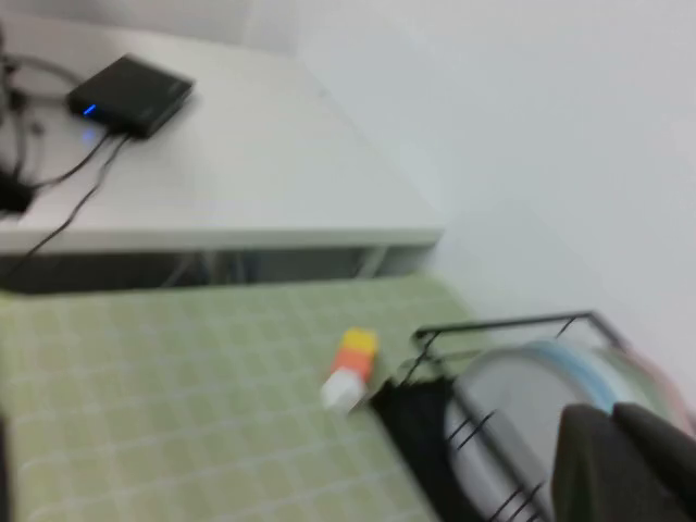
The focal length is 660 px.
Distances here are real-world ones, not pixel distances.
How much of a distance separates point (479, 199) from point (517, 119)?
5.11 inches

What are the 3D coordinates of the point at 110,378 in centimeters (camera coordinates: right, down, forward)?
(-23.0, 10.1, 64.8)

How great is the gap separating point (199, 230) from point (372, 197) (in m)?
0.30

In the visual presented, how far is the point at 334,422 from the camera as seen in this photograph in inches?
26.74

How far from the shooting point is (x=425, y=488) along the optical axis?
64.6 centimetres

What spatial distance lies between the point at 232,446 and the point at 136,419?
0.305ft

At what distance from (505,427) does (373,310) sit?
0.778 feet

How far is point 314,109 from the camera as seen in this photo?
1195mm

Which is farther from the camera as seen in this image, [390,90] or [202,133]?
[390,90]

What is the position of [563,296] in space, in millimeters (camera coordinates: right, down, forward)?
(279, 27, 849)

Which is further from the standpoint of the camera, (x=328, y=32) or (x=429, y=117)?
(x=328, y=32)

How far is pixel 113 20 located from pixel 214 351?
2.949 feet

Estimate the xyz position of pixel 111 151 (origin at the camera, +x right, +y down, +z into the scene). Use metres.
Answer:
(-0.318, -0.168, 0.902)

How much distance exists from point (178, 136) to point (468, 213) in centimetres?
44.9

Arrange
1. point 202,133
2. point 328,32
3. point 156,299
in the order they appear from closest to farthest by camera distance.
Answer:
point 156,299
point 202,133
point 328,32

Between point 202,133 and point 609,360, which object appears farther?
point 202,133

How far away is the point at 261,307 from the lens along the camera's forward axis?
781 mm

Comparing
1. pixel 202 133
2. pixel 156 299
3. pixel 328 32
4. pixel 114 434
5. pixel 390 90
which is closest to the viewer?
pixel 114 434

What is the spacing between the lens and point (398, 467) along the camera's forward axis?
66.0 centimetres

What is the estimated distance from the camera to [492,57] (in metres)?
0.93

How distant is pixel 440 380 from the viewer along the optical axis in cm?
73.0

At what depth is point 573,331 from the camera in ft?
2.76

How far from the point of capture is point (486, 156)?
956mm
